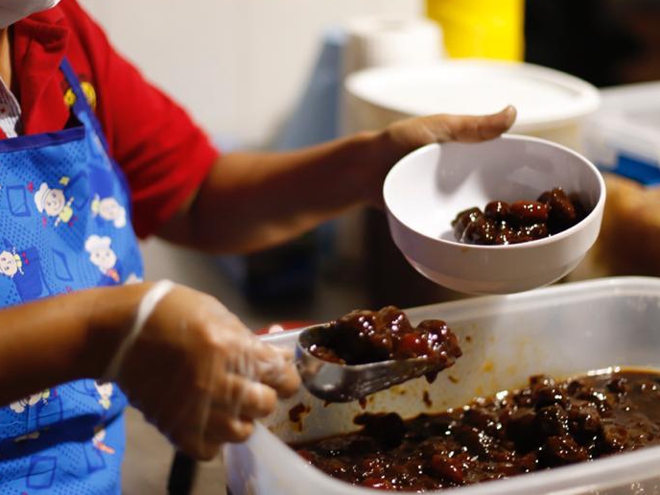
[INFO] the white plastic lid near <478, 89> span: 24 centimetres.
[INFO] the food on spoon near <387, 339> measured length: 9 centimetres.
[INFO] the clear plastic glove breadth: 9 centimetres.
